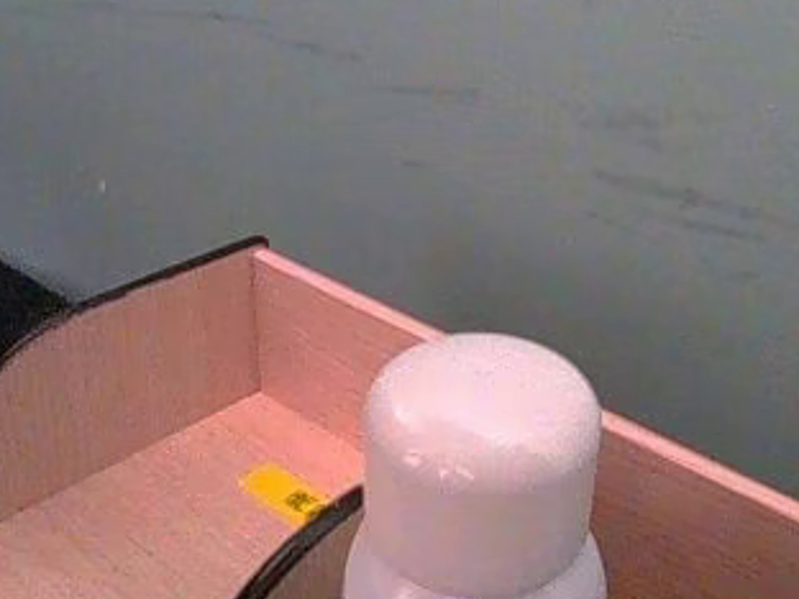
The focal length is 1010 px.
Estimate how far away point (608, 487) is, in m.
0.251
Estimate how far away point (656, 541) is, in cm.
24.8
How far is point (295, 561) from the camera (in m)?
0.215
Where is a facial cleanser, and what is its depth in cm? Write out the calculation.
Location: (472, 564)
Edge pixels: (341, 596), (605, 596)
Apparent size = 605 - 341 = 264 px
Physical size ≈ 3.8 cm
Distance from the camera = focal length × physical size / apparent size = 1010 × 3.8 / 264 = 14.5 cm
